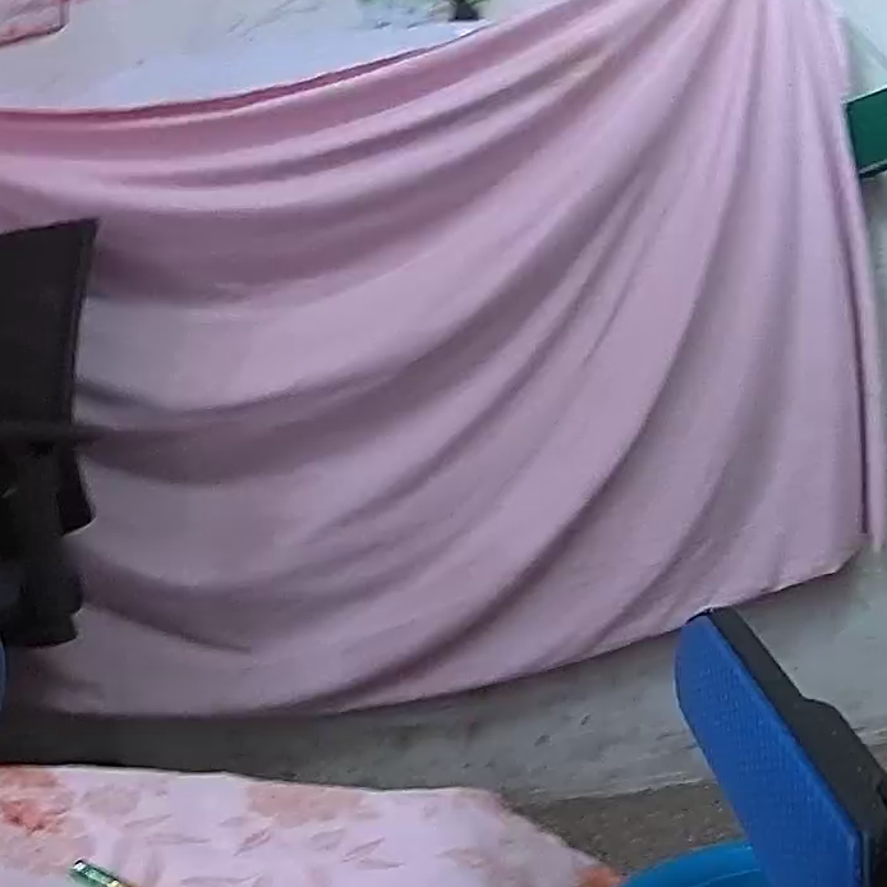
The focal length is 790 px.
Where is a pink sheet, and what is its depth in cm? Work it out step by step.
Pixel: (482, 359)
Endpoints: (291, 85), (401, 699)
Size in the image = sqrt((401 - 291)**2 + (699 - 85)**2) = 624 px
Actual size ~ 95.2 cm
Depth = focal length * actual size / size in the image = 790 * 95.2 / 624 = 120.5 cm
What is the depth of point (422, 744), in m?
1.192
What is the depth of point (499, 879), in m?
0.321
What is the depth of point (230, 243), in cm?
115.8
